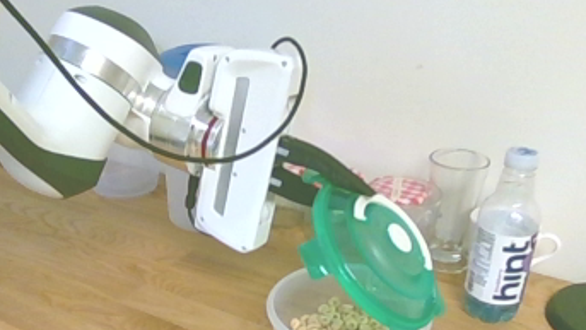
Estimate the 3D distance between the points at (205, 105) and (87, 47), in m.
0.118
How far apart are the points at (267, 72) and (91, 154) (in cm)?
17.5
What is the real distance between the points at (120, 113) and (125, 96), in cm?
1.6
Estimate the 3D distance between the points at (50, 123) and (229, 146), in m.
0.170
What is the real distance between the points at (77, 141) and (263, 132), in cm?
16.9
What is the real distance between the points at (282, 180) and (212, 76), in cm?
11.7
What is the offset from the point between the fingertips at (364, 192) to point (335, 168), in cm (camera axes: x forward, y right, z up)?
0.0, -2.7, 2.2
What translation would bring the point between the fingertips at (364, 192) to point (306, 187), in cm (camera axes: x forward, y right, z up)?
1.5, -5.2, 0.6
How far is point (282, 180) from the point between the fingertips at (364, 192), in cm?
8.0
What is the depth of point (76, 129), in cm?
58.5
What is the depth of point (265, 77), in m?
0.605
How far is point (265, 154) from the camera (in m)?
0.632
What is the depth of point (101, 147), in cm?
61.0
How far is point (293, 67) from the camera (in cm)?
60.3
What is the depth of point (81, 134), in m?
0.588
